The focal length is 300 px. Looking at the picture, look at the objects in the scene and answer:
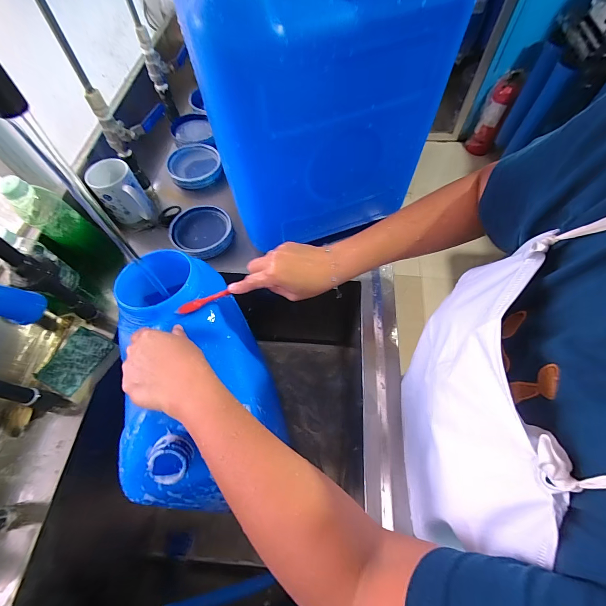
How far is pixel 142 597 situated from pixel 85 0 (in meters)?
1.29

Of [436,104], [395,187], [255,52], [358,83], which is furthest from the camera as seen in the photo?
[395,187]

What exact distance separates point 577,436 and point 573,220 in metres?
0.14

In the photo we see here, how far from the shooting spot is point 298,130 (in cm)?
37.3

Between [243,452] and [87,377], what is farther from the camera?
[87,377]

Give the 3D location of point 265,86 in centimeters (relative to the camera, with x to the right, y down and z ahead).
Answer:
(-3.9, -22.7, 31.8)

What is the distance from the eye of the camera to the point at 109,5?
757 mm

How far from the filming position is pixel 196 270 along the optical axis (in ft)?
1.52

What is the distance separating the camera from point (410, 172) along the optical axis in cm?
51.7

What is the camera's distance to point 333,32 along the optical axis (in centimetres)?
31.2

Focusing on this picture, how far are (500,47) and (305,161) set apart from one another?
2.14 metres

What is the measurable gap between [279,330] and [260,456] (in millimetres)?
630

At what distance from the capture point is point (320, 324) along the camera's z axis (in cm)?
87.6

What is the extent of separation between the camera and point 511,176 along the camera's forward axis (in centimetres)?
31.1

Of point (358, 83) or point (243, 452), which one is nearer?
point (243, 452)

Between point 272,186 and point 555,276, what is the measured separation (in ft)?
1.17

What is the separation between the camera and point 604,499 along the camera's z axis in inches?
5.57

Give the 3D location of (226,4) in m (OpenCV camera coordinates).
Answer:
(-0.067, -0.265, 0.270)

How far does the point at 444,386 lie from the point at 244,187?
0.37m

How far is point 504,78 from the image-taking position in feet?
5.67

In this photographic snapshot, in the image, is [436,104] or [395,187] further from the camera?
[395,187]

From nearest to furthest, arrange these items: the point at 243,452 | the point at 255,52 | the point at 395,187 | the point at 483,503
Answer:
1. the point at 483,503
2. the point at 243,452
3. the point at 255,52
4. the point at 395,187

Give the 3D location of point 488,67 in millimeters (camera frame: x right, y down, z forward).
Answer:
(1120, -1419, 1832)
